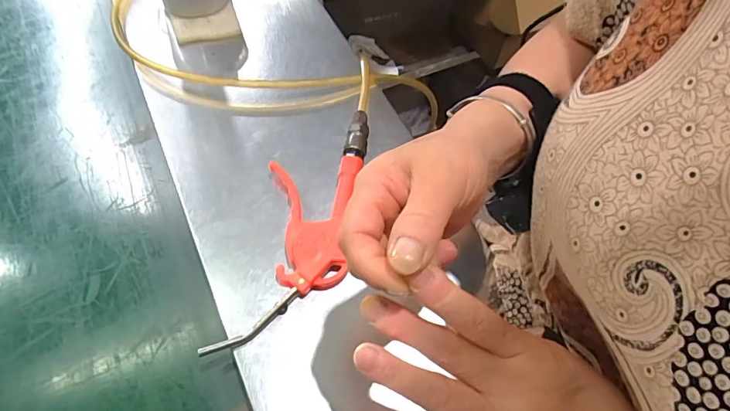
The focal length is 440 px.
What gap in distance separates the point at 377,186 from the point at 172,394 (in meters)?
0.258

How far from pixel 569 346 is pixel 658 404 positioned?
96mm

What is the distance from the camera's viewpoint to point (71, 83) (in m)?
0.504

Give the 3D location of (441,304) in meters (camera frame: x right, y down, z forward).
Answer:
(0.035, 0.045, 0.201)

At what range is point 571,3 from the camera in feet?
1.013

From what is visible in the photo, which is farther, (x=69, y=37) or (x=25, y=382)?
(x=69, y=37)

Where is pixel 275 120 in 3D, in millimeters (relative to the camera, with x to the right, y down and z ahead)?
(-93, -89, 462)

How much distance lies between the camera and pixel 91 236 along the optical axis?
41.6cm

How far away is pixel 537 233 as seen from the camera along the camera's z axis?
235 millimetres

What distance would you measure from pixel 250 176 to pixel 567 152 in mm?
303

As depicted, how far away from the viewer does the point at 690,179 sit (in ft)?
0.568

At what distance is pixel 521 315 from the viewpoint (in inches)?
13.07

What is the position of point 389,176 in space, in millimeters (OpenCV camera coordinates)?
(12, -15, 224)

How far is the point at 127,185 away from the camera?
0.444 m

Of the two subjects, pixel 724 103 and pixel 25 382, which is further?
pixel 25 382

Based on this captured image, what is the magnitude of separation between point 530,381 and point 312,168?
11.76 inches

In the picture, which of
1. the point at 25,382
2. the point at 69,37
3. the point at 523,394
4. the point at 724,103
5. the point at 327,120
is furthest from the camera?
the point at 69,37

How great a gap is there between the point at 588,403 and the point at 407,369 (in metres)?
0.084

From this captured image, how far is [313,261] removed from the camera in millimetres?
372

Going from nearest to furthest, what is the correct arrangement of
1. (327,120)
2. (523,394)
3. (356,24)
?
(523,394) → (327,120) → (356,24)

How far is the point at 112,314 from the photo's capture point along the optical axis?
38.0 cm

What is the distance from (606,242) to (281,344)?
26.1 centimetres

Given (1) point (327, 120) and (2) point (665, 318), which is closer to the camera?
(2) point (665, 318)
